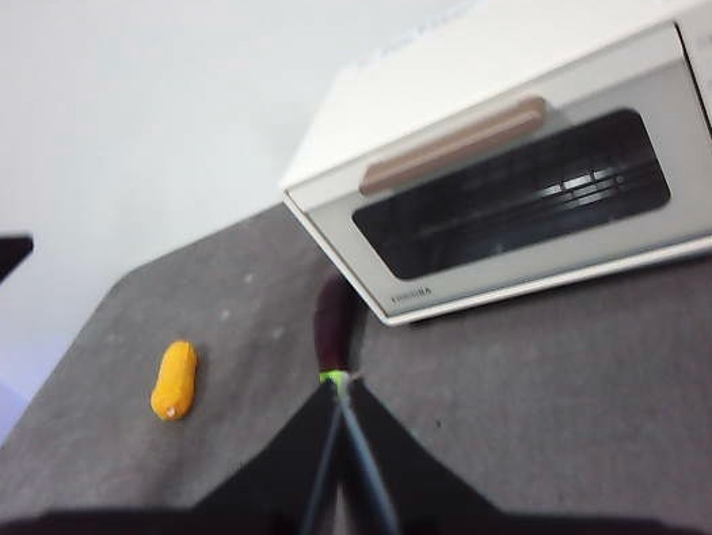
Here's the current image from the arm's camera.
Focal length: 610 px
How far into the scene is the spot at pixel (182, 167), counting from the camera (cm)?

100.4cm

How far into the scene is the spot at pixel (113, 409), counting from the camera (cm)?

81.0cm

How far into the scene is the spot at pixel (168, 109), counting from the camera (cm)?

93.6cm

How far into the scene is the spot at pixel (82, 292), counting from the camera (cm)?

124.7cm

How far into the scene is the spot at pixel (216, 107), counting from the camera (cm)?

92.0cm

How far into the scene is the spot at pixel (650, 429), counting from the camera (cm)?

39.1cm

